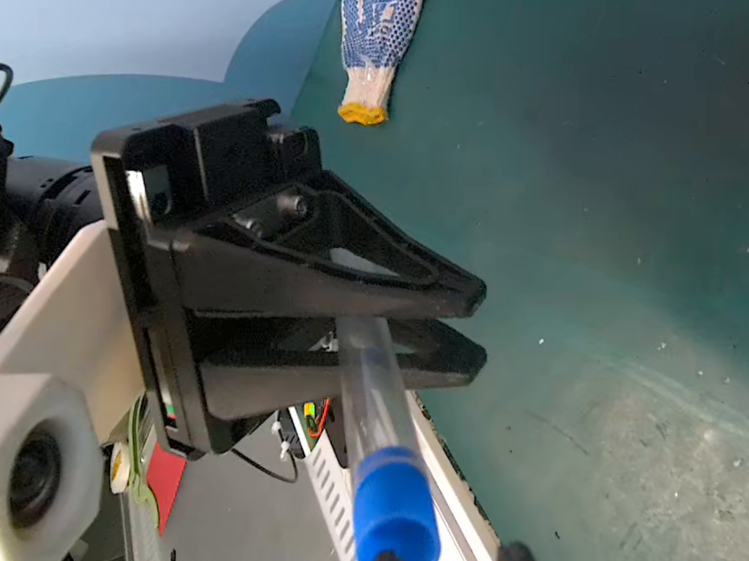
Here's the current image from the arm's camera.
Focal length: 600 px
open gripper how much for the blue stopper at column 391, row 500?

13 mm

